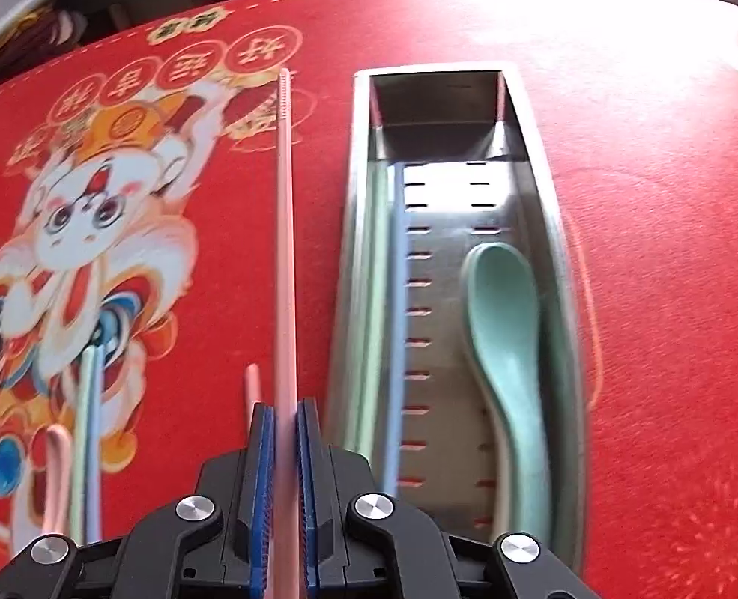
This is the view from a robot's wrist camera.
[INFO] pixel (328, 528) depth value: 7.7cm
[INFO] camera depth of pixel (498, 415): 17.2cm
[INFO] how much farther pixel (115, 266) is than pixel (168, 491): 7.2cm
